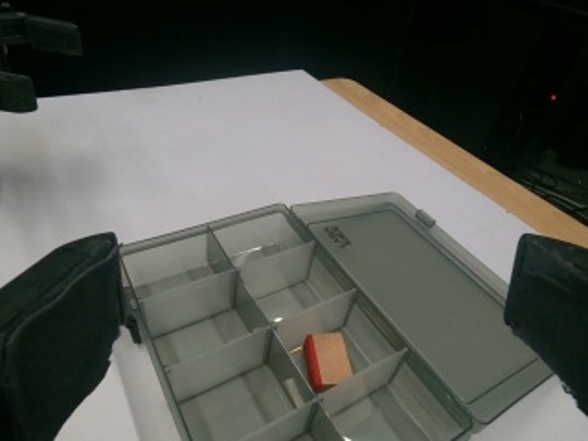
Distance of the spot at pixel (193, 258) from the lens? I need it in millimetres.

300 millimetres

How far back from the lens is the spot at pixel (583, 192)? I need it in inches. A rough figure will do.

65 inches

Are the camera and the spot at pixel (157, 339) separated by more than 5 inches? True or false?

true

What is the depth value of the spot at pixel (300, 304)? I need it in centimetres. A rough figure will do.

30 centimetres

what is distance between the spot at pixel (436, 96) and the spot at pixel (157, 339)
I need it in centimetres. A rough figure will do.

157 centimetres

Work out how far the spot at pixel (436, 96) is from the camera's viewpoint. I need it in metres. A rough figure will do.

1.57 metres

